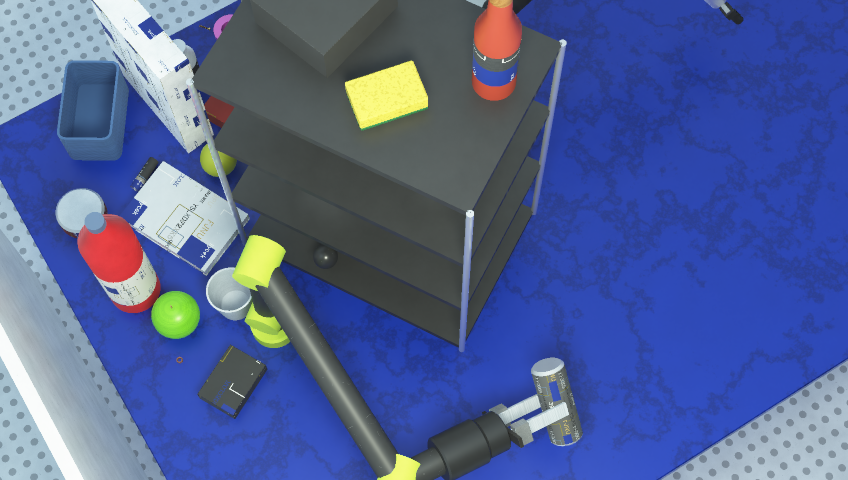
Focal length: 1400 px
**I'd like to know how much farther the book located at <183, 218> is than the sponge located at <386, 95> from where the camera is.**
2.0 feet

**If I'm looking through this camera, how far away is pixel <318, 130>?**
6.1 feet

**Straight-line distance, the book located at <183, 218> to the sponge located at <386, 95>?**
2.4 feet

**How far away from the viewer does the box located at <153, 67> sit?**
7.4 feet

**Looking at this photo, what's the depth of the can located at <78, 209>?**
8.0 feet

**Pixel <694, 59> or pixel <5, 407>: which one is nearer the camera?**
pixel <694, 59>

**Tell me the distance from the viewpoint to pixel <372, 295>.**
7.9 feet

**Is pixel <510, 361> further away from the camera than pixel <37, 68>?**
no

